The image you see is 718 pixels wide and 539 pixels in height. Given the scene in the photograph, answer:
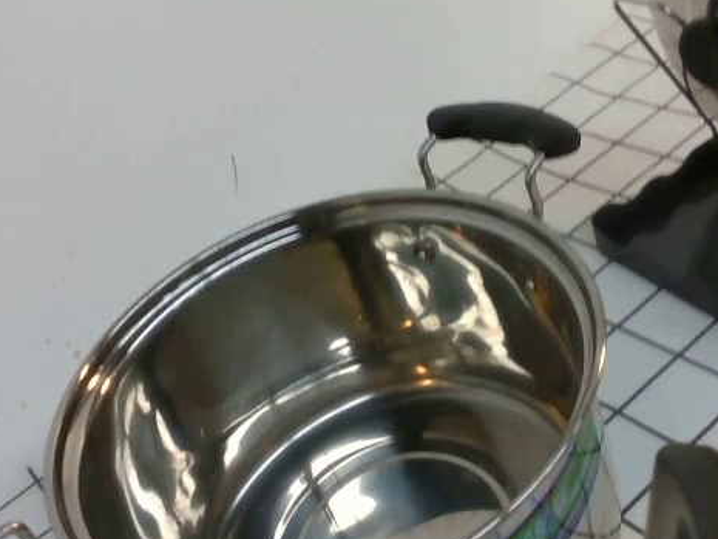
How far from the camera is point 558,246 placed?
0.382 m

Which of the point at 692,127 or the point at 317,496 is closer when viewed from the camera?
the point at 317,496

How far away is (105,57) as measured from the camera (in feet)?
1.754

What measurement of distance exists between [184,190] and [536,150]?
0.875 feet

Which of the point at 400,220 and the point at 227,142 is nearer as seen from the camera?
the point at 400,220

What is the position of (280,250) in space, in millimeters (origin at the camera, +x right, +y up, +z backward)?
(-40, 9, -474)

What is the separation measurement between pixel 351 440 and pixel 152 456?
0.111m

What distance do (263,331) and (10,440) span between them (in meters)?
0.203

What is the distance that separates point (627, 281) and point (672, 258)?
0.096 ft

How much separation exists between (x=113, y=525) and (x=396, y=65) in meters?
0.392

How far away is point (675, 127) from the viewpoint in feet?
2.135

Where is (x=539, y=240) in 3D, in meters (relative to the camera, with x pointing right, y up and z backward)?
(0.077, 0.012, -0.396)

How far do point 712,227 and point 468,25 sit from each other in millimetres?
241

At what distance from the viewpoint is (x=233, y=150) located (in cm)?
60.7

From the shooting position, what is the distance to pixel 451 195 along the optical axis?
0.433 m

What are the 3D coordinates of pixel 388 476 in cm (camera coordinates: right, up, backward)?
(1.5, -10.8, -48.6)

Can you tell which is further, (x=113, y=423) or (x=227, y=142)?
(x=227, y=142)

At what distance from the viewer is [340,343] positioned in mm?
503

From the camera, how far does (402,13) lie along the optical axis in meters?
0.648

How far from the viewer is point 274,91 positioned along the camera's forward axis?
0.610 metres

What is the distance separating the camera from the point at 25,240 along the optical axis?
54.2 cm
